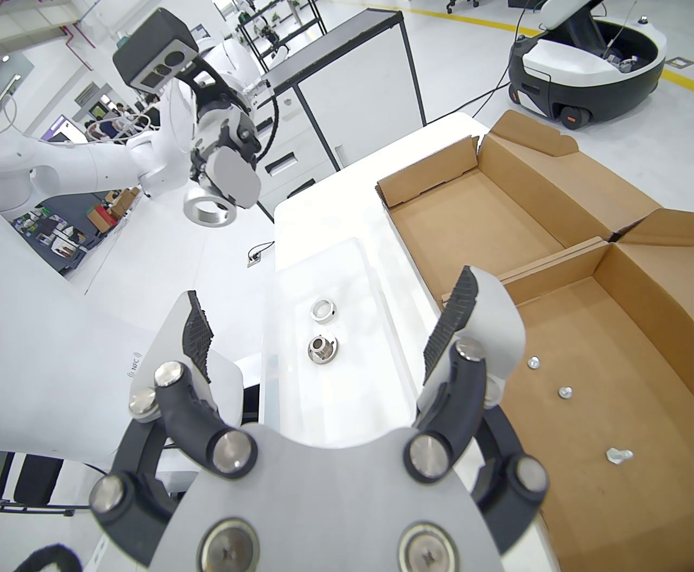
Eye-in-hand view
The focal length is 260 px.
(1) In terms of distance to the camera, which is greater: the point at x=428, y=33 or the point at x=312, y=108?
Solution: The point at x=428, y=33
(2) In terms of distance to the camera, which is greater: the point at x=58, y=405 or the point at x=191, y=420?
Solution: The point at x=58, y=405
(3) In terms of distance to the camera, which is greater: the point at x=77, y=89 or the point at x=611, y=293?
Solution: The point at x=77, y=89
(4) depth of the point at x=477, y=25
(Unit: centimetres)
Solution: Around 257.6 cm
